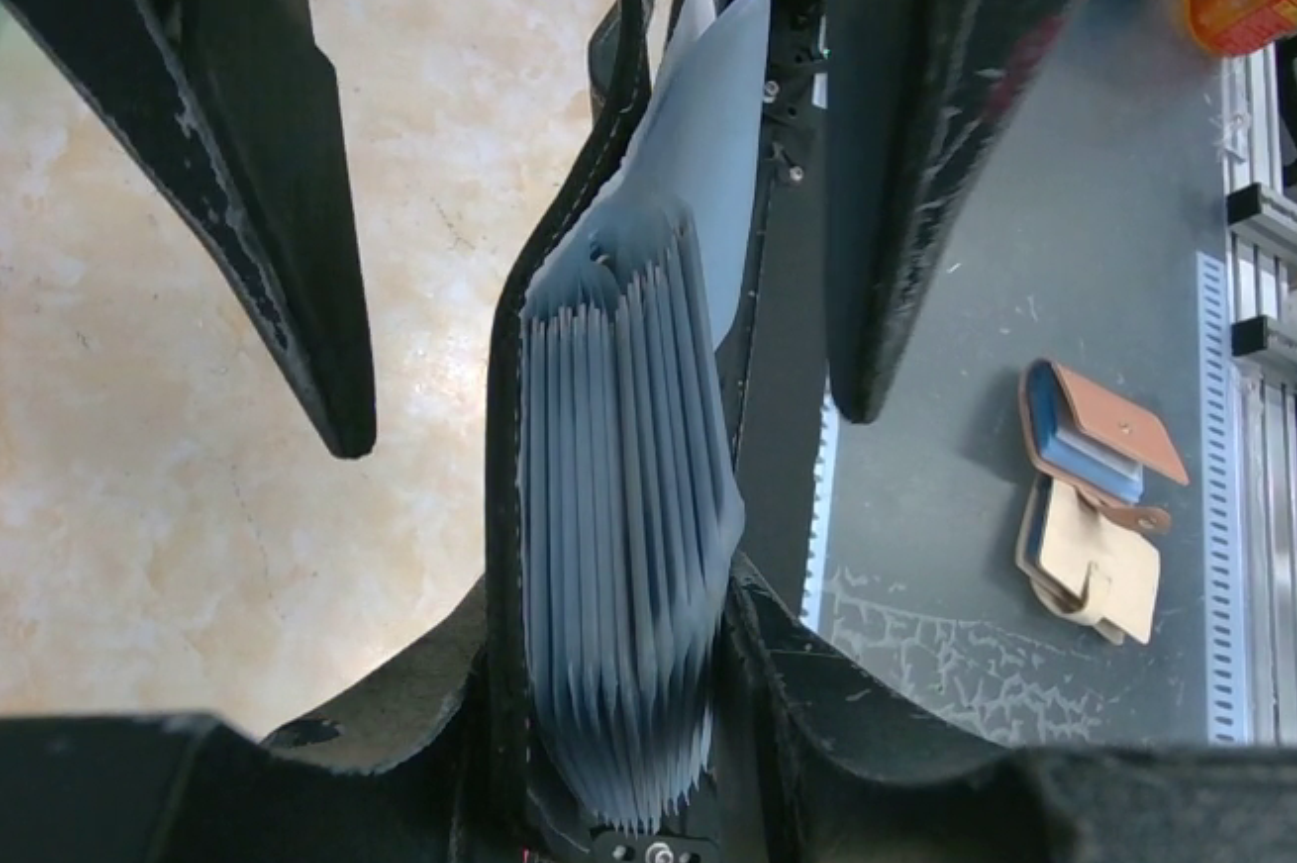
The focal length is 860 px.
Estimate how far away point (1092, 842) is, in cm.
3.1
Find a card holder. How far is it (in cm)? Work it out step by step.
Location: (1094, 436)
Endpoints: (1075, 489), (1123, 398)
Size in the image = √((1123 − 1075)² + (489 − 398)²) = 103 px
Actual size ≈ 7.0 cm
Distance = focal length × actual size ÷ size in the image = 860 × 7.0 ÷ 103 = 58.4 cm
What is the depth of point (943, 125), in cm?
9.7
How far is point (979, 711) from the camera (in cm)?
50.7
